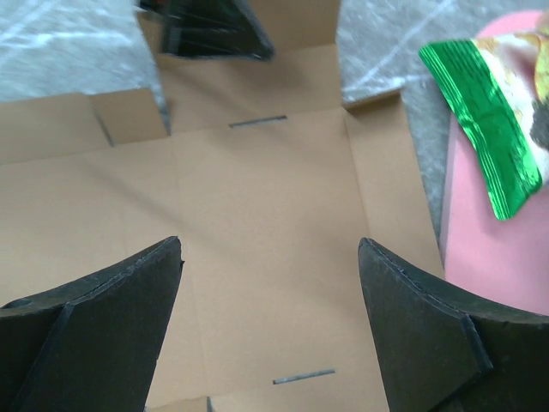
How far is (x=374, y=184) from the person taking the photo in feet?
1.16

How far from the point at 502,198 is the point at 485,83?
101 mm

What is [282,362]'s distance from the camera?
321 mm

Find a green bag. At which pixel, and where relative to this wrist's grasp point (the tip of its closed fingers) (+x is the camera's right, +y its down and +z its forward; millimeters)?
[489,129], offset (188, -84, 144)

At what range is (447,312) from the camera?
0.07 meters

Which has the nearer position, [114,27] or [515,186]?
[515,186]

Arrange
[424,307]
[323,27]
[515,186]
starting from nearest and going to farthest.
[424,307], [515,186], [323,27]

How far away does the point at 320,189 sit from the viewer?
1.141 ft

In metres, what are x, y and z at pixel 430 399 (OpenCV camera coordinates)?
(0.035, 0.046, 0.079)

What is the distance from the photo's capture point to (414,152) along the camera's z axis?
1.172 feet

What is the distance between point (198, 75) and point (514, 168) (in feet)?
0.99

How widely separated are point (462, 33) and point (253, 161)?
0.935ft

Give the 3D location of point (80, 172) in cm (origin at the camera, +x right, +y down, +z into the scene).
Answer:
(-20.2, -3.2, 33.6)

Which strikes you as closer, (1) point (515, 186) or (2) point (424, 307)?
(2) point (424, 307)

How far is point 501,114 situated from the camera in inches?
11.13

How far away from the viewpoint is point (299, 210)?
1.127 feet

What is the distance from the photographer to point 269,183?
0.35 meters

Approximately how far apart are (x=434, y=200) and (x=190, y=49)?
27.7 centimetres
